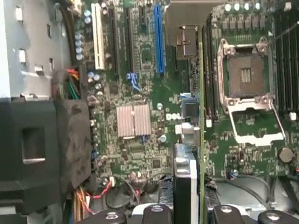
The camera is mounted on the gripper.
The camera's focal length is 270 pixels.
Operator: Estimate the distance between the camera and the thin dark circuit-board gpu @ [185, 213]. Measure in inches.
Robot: 4.8 inches
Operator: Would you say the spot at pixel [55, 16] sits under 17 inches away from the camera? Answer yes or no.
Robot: Yes
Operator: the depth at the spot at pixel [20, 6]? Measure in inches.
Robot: 10.1 inches
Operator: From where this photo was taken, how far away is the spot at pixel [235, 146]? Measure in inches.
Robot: 14.3 inches
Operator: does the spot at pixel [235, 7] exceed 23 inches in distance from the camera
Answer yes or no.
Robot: No
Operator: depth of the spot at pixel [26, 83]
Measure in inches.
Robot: 10.1 inches
